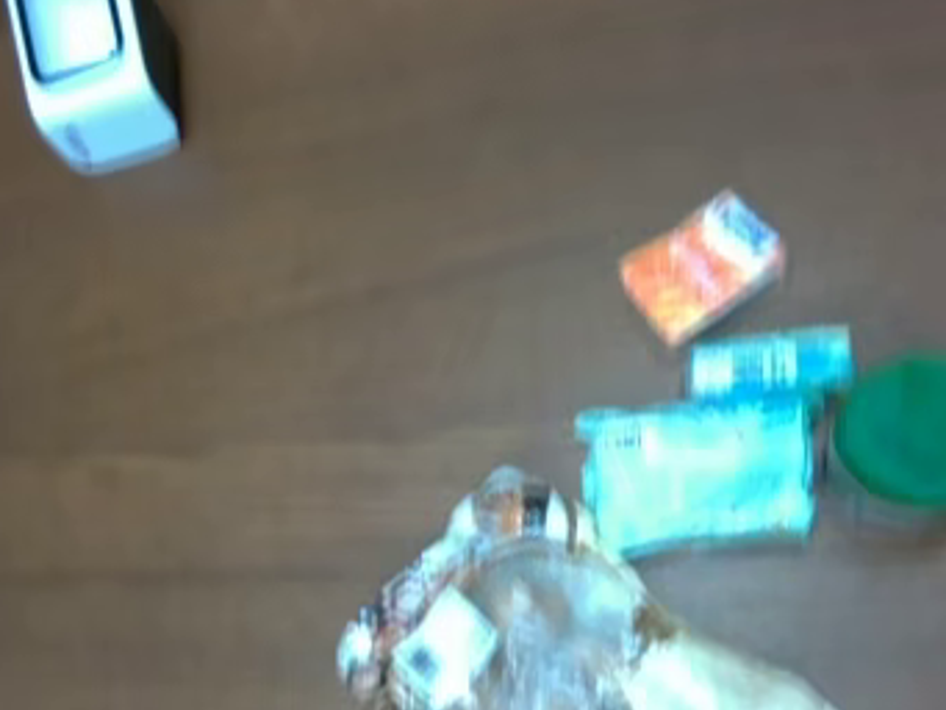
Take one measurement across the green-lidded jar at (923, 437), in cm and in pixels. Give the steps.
Physical size ≈ 6.8 cm
Opposite edges: (923, 353), (923, 511)
Apparent size = 511 − 353 = 158 px
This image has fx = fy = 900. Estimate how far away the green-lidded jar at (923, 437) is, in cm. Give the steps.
Distance from the camera = focal length × physical size ÷ apparent size = 900 × 6.8 ÷ 158 = 38.7 cm
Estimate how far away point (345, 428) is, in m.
0.542
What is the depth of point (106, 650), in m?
0.551
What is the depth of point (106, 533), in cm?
57.2
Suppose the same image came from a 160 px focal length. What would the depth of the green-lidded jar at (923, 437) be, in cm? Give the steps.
Distance from the camera = focal length × physical size ÷ apparent size = 160 × 6.8 ÷ 158 = 6.9 cm
